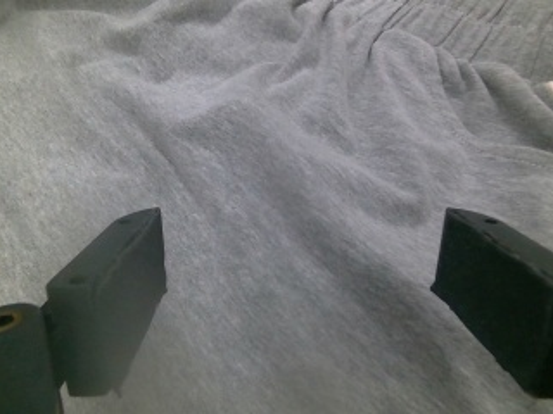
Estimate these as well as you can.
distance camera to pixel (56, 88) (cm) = 21.1
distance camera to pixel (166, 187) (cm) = 17.0
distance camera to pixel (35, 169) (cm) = 17.8
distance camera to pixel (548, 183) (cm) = 16.6
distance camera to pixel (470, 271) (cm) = 8.9
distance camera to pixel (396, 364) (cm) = 12.7
